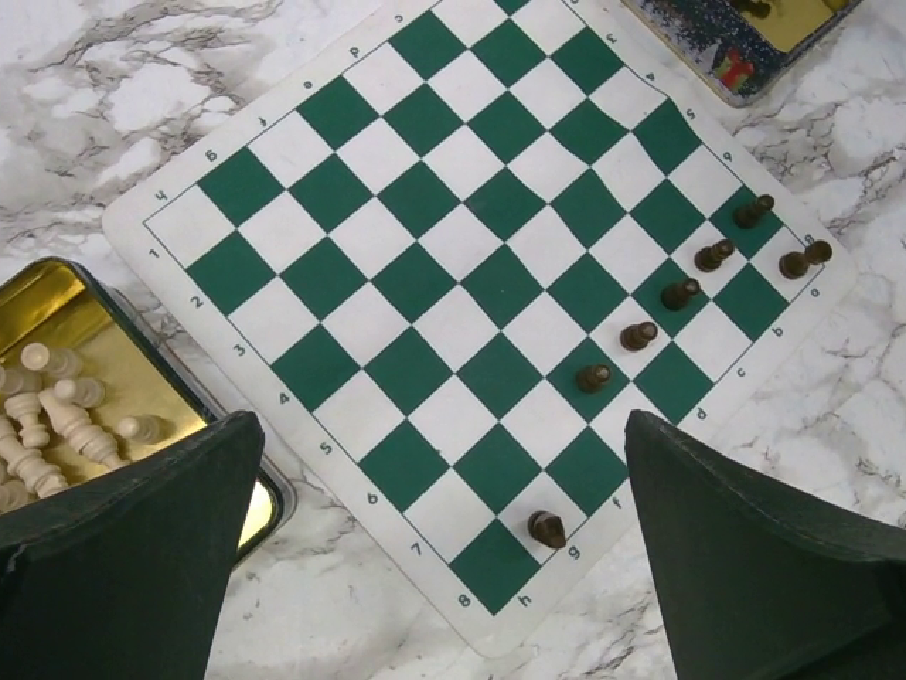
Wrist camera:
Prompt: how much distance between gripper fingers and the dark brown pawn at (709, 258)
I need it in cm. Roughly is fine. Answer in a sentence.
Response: The gap is 28 centimetres.

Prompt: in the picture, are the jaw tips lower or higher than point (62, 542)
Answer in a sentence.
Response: The jaw tips are higher in the picture.

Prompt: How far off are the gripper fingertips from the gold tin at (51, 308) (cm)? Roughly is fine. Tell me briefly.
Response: 28 centimetres from the fingertips.

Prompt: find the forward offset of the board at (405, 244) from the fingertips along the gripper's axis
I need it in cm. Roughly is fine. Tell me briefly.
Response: Estimated 20 centimetres.

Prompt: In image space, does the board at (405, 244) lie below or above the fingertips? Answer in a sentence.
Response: In the picture, the board at (405, 244) is above the fingertips.

